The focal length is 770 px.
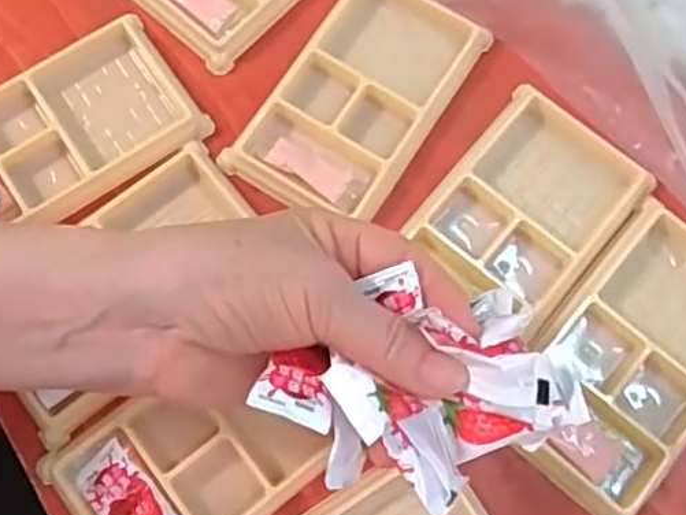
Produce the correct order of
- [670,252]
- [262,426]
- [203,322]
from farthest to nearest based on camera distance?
[670,252], [262,426], [203,322]

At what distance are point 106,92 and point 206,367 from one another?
18.6 centimetres

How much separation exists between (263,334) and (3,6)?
0.26 m

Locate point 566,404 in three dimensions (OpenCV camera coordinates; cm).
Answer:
(7.5, 5.0, 26.8)

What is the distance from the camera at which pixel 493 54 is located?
0.40 meters

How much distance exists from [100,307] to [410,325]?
108 mm

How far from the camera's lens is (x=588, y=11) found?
0.38 meters

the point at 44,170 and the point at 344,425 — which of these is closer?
the point at 344,425

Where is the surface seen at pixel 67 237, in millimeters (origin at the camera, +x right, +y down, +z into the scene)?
(-98, -7, 266)

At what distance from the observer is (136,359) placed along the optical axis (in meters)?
0.27

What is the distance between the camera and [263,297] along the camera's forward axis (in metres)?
0.25

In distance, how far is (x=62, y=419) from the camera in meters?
0.33

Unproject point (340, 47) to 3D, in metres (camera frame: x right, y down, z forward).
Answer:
(-0.002, -0.109, 0.397)

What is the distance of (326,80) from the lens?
0.39 meters

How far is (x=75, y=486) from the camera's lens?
1.061 feet

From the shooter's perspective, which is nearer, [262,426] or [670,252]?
[262,426]

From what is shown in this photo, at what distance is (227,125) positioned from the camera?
0.38 metres

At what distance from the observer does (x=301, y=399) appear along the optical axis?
25.9 cm

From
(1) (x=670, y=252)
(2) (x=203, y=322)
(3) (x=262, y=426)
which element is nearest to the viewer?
(2) (x=203, y=322)

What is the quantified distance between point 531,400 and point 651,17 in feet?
0.77

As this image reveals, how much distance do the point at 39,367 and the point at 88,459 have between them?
7.7 cm

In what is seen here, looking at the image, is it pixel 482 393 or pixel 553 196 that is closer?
pixel 482 393

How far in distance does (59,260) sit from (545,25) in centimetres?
26.5
